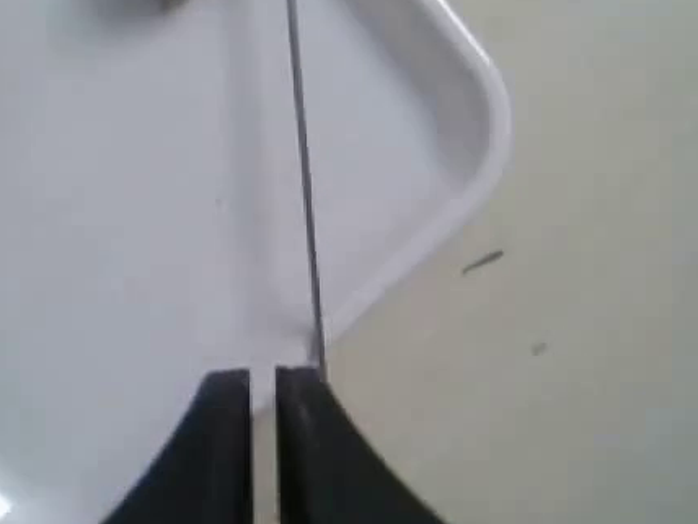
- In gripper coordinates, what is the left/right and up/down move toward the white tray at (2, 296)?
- It's 7.1 cm left and 2.8 cm down in the gripper's frame.
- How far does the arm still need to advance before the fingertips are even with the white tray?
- I'd say 10.2 cm.
